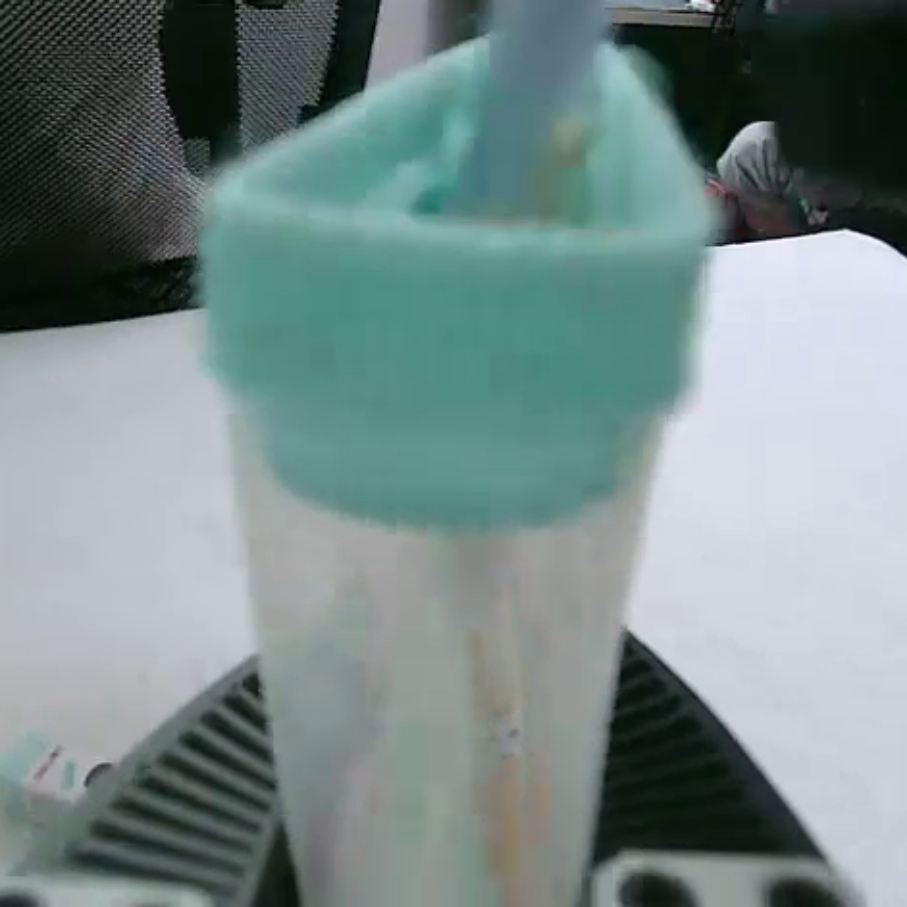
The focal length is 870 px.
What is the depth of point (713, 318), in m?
0.55
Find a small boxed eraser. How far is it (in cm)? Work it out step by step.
Position in the image: (39, 777)
Opposite edges: (8, 810), (69, 749)
Span in pixels = √((69 - 8)² + (810 - 749)²) = 86 px
Physical span ≈ 2.3 cm
Distance = focal length · physical span / span in pixels = 870 · 2.3 / 86 = 23.3 cm
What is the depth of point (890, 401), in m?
0.48
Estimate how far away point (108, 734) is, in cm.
26.8
